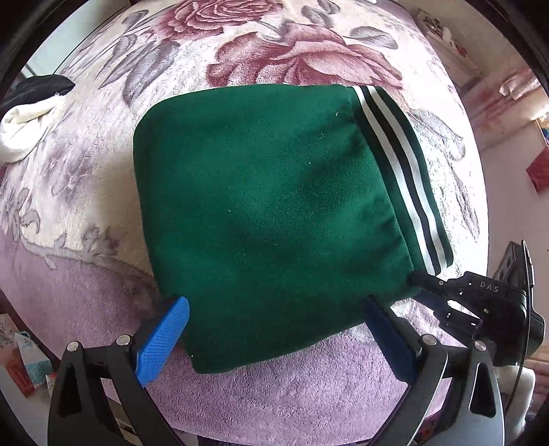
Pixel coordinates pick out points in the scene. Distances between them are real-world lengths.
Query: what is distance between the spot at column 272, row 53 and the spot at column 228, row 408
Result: 629 mm
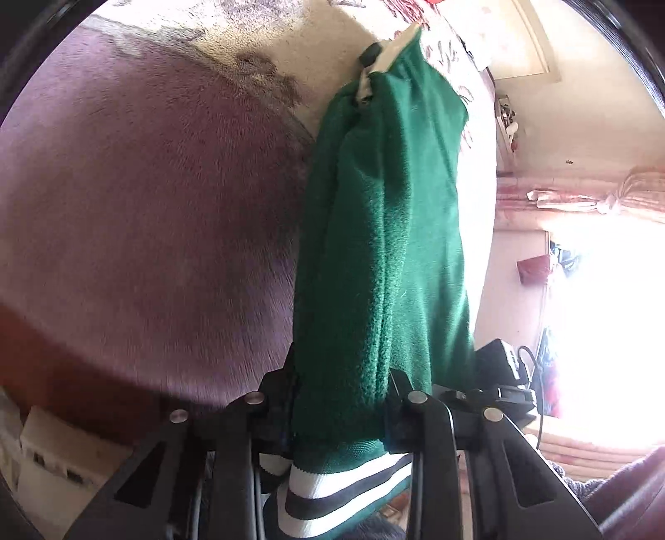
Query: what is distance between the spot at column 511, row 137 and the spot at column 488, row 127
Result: 787 mm
